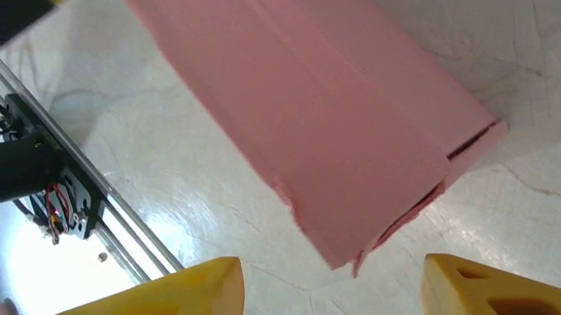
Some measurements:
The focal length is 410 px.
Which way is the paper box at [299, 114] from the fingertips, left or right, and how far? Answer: Should be 0.9 cm to the left.
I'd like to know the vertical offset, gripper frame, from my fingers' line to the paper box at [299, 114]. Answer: Shift 2.6 cm up to line up.
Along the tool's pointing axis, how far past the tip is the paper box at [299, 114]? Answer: Still 3.4 cm.
